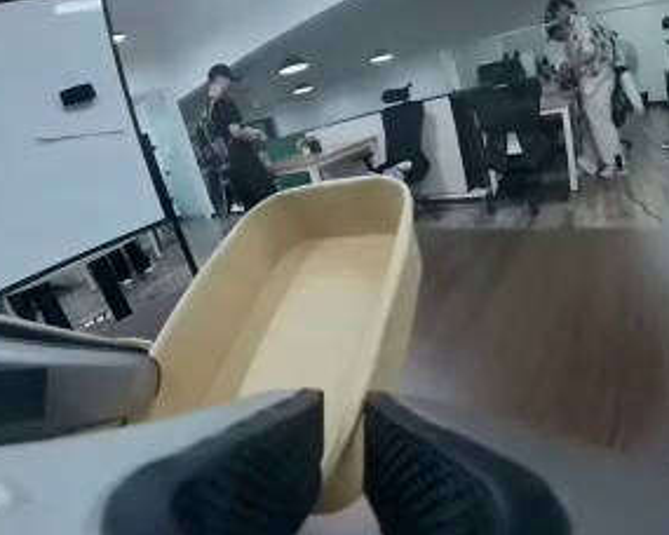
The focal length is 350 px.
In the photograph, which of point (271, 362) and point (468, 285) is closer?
point (271, 362)

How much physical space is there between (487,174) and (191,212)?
4.641m

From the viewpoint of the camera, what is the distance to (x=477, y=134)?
2618 mm

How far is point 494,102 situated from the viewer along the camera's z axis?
6.807 feet

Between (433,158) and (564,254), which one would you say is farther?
(433,158)

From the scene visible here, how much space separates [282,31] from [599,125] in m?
3.182

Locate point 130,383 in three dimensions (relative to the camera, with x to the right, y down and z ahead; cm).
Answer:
(-8.5, 5.0, 13.7)

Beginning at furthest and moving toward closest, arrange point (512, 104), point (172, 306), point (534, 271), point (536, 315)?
point (512, 104) → point (172, 306) → point (534, 271) → point (536, 315)

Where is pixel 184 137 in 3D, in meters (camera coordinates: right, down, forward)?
(-2.417, -2.024, 5.161)

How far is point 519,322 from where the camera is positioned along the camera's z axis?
327mm

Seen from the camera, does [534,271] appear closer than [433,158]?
Yes

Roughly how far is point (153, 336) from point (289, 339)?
1.493 feet

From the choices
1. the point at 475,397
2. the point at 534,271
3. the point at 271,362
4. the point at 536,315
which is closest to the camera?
the point at 271,362

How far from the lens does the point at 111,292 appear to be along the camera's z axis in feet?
5.865

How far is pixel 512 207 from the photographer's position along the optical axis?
2515 millimetres

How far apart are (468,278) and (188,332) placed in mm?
363

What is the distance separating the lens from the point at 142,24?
3978 mm

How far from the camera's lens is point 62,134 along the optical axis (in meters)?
0.898

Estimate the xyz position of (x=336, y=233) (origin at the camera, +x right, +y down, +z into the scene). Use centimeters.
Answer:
(0.1, -1.9, 19.8)

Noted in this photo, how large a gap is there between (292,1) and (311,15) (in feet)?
0.977

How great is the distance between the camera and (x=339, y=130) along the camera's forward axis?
3349mm

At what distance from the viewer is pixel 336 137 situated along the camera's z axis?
11.174ft

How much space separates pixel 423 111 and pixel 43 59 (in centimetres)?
252.6
